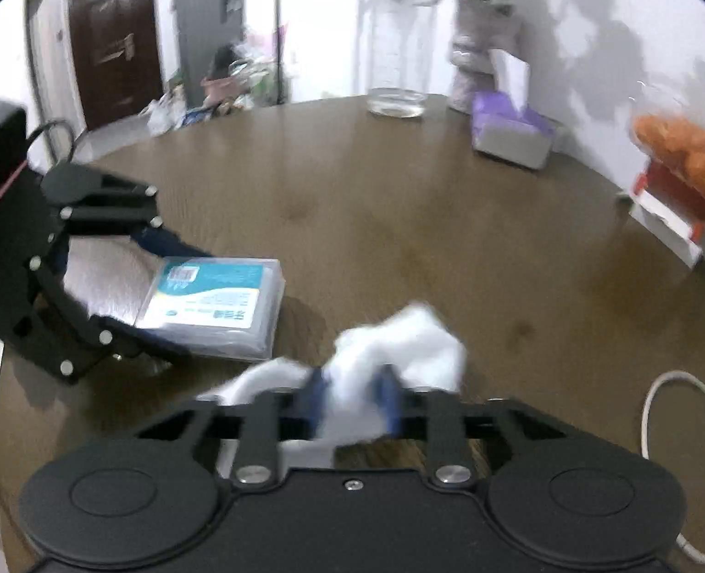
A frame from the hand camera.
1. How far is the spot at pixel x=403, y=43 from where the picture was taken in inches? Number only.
16.6
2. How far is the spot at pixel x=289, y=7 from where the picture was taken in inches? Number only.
47.8
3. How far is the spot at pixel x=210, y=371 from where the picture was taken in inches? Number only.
6.9
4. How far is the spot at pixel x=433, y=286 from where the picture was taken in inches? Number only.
9.0
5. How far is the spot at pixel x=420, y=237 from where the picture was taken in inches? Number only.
10.5
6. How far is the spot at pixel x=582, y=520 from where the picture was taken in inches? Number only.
1.3
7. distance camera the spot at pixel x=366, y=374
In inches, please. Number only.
5.2
